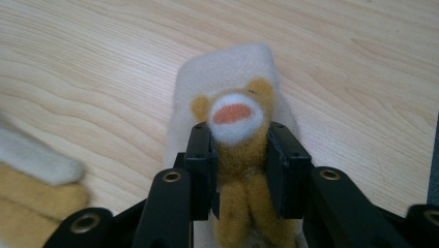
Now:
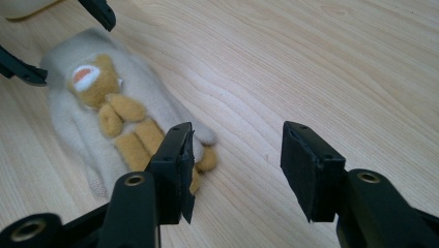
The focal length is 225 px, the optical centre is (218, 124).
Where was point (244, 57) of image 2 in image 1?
[106, 57]
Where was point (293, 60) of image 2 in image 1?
[163, 48]
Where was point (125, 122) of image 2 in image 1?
out of view
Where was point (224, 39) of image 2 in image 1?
[77, 40]
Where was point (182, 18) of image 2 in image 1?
[17, 21]
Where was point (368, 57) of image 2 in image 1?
[241, 28]
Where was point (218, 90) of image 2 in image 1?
[80, 106]
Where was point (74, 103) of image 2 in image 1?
out of view
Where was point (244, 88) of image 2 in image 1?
[111, 96]
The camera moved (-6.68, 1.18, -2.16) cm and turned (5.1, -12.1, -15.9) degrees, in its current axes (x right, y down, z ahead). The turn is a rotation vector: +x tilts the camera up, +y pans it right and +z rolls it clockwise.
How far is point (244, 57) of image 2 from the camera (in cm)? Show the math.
In image 1: (106, 57)
Lens distortion: small
Without the rotation = (106, 57) rotated by (-5.1, 12.1, 15.9) degrees = (179, 63)
Shift in x = 179 - 244 = -65 px
Pixels from centre = 179 - 218 = -39 px
Depth = (focal length × move right - pixels from centre × move ahead) / shift = (225 × (-6.68) - (-39) × (-2.16)) / (-65) = (-1503 - 84.24) / (-65) = -1587.24 / (-65) = 24.4 cm
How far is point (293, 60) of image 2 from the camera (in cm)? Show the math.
In image 1: (163, 48)
Lens distortion: small
Without the rotation = (163, 48) rotated by (-5.1, 12.1, 15.9) degrees = (231, 66)
Shift in x = 231 - 293 = -62 px
Pixels from centre = 231 - 218 = 13 px
Depth = (focal length × move right - pixels from centre × move ahead) / shift = (225 × (-6.68) - 13 × (-2.16)) / (-62) = (-1503 - (-28.08)) / (-62) = -1474.92 / (-62) = 23.8 cm
